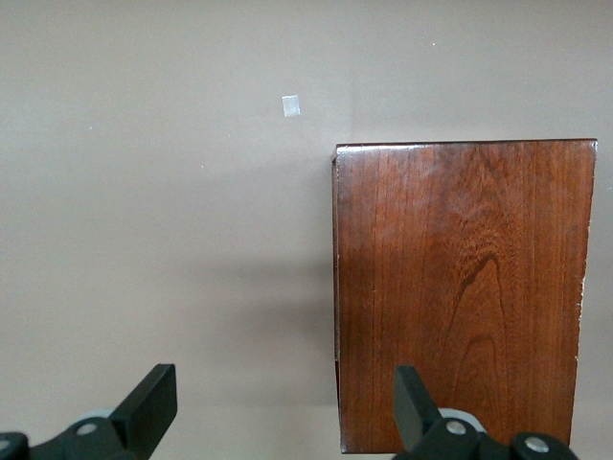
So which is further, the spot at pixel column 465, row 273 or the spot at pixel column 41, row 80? It would be the spot at pixel column 41, row 80.
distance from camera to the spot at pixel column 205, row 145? The depth is 0.571m.
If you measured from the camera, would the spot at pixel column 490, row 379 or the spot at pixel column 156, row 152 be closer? That's the spot at pixel column 490, row 379.
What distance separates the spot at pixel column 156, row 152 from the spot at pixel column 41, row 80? roughly 0.202m
